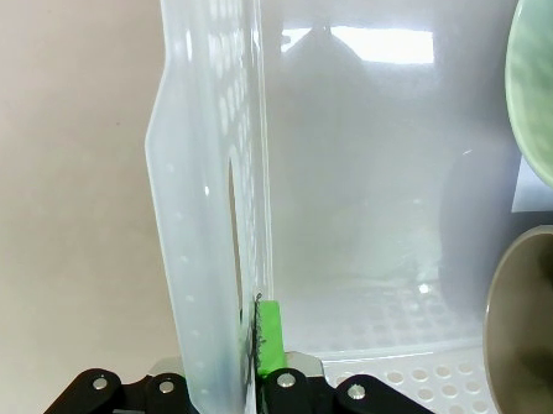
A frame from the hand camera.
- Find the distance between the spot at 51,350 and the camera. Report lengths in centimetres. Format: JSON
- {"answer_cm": 22.4}
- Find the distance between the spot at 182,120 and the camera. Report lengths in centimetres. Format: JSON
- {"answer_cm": 8.3}
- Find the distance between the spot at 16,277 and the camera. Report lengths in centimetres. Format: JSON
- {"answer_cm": 20.3}
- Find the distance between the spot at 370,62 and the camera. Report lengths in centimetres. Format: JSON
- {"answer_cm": 17.2}
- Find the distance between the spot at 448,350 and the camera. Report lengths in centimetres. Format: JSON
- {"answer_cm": 23.3}
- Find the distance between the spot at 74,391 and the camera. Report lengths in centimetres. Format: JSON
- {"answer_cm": 9.6}
